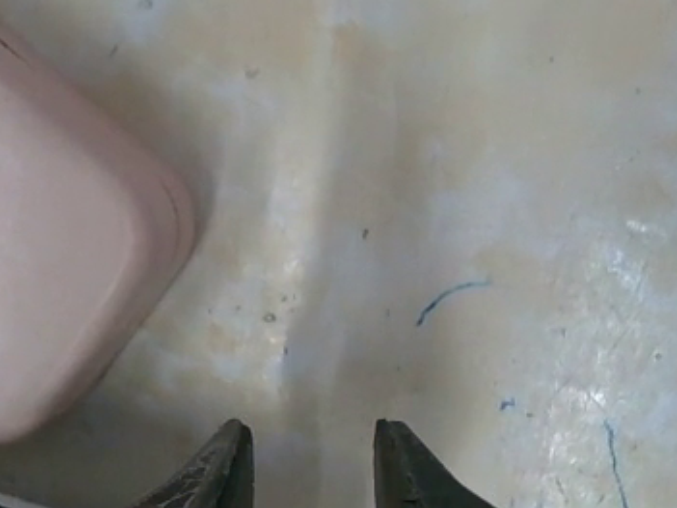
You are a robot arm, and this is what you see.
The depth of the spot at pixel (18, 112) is 5.5 inches.
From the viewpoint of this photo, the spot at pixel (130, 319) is 6.1 inches away.
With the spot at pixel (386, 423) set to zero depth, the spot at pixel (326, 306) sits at 1.2 inches.
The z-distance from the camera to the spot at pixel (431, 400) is 6.7 inches.
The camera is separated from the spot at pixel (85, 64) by 6.5 inches.
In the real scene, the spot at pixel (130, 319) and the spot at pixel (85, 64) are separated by 2.2 inches, point to point.
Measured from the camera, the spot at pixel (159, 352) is 6.9 inches away.
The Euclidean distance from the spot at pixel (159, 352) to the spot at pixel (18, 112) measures 2.5 inches.
